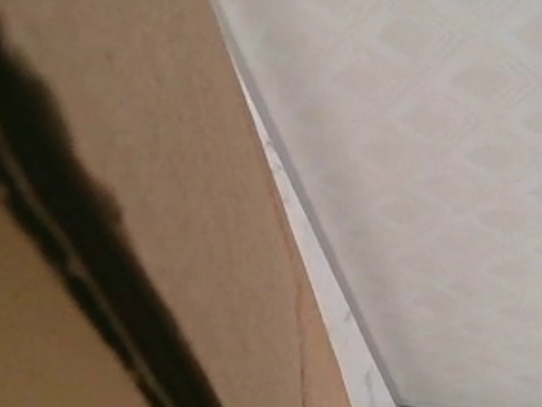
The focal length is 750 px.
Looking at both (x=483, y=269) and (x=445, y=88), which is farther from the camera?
(x=483, y=269)

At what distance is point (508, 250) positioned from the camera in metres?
0.52

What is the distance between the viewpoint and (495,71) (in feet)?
1.30

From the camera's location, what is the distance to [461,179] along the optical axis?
478mm

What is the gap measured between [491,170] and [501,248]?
0.284 ft

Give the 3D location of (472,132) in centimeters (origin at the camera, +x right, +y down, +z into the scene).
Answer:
(11.9, -4.2, 44.0)

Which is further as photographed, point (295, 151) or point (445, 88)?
point (295, 151)

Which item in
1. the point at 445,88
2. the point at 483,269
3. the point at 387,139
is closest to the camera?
the point at 445,88

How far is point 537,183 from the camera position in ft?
1.50

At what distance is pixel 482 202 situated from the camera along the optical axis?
49.1 centimetres

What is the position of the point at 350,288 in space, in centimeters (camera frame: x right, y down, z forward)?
(6.9, 7.3, 63.5)

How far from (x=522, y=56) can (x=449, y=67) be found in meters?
0.04

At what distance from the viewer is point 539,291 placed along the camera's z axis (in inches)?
21.84

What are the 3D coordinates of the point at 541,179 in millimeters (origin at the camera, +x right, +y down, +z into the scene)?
(165, -14, 452)

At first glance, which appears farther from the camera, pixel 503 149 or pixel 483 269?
pixel 483 269

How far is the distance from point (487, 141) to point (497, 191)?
0.152ft

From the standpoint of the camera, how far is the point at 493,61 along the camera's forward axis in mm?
392

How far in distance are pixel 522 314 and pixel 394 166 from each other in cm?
19.5

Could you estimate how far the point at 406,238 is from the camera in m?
0.56

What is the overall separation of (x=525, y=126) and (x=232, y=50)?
170 millimetres

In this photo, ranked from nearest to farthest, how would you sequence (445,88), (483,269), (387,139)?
(445,88) < (387,139) < (483,269)

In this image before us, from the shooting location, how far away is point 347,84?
443 mm
